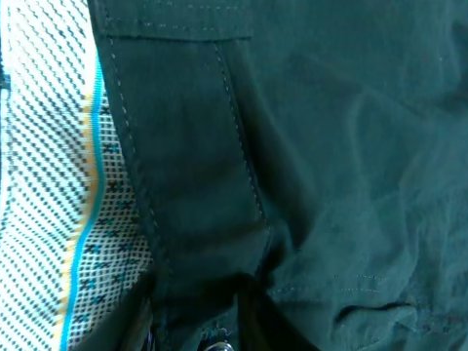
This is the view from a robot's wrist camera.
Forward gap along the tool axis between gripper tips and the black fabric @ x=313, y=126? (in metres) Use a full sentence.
Along the tool axis, the black fabric @ x=313, y=126 sits beyond the tool tip by 0.045 m.
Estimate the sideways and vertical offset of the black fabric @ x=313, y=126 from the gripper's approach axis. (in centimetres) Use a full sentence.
Aligning the claw with the black fabric @ x=313, y=126 in the gripper's own frame takes 4.3 cm right and 3.7 cm up.
